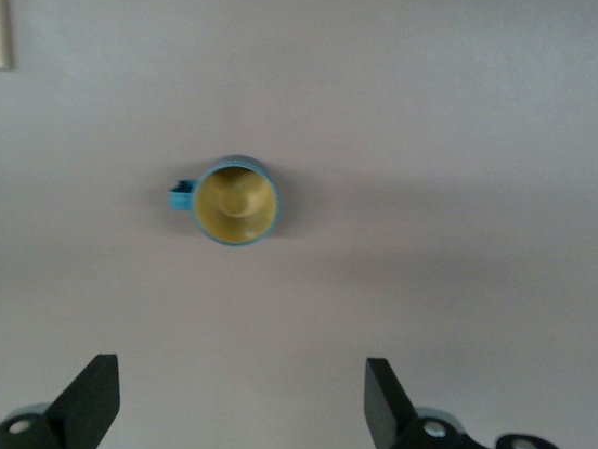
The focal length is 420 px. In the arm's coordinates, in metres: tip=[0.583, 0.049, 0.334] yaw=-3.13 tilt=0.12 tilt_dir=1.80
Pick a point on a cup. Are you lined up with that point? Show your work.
Cup: at (235, 204)
Where the gripper would land: (253, 197)
Error right in the picture ≈ -0.021 m
Error up in the picture ≈ -0.008 m
Picture right, in the arm's axes = (cos(yaw), sin(yaw)) = (cos(-3.13), sin(-3.13)) = (-1.000, -0.012)
Picture up, in the arm's axes = (-sin(yaw), cos(yaw)) = (0.012, -1.000)
Move = error right × picture right + error up × picture up = -0.021 × (-1.000, -0.012) + (-0.008) × (0.012, -1.000) = (0.021, 0.008) m
New position = tip + move = (0.583, 0.049) + (0.021, 0.008) = (0.604, 0.057) m
Distance to move = √(0.021² + 0.008²) = 0.022 m
Lined up (within 0.02 m)? 0.022 ≥ 0.02, so no
